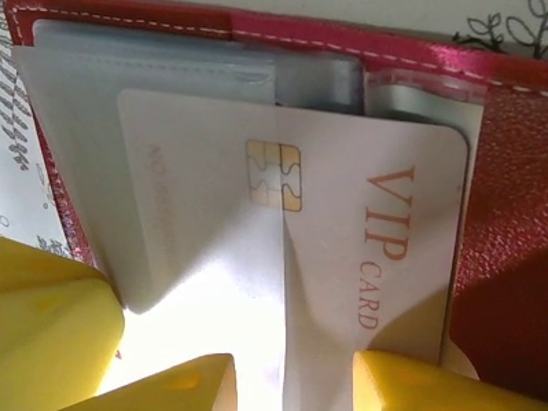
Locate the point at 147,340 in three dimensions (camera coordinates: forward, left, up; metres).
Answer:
(0.131, 0.030, -0.032)

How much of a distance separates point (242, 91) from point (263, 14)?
0.043ft

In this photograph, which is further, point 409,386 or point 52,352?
point 52,352

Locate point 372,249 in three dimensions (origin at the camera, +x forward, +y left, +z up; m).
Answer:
(0.080, -0.015, -0.006)

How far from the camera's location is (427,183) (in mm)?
70

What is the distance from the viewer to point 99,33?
96 millimetres

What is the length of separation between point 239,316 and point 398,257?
40mm

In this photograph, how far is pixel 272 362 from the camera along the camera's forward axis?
0.352 ft

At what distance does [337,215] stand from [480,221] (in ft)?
0.07

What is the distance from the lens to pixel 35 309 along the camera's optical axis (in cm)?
10.9

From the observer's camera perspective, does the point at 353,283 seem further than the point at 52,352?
No

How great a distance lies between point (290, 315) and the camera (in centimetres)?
9.7

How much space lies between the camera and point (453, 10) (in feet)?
0.21

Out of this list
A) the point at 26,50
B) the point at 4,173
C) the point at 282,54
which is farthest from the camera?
the point at 4,173

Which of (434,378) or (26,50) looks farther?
(26,50)

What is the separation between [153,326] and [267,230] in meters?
0.05

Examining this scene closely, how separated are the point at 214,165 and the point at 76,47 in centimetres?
3.4

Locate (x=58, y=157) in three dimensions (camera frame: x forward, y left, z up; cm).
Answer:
(11.0, 4.4, 1.0)

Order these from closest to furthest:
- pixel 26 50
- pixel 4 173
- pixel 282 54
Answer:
1. pixel 282 54
2. pixel 26 50
3. pixel 4 173

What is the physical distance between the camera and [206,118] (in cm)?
8.4

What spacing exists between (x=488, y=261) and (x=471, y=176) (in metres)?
0.01

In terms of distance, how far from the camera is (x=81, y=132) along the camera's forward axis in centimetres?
10.2

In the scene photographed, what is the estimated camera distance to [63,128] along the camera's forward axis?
0.10 meters
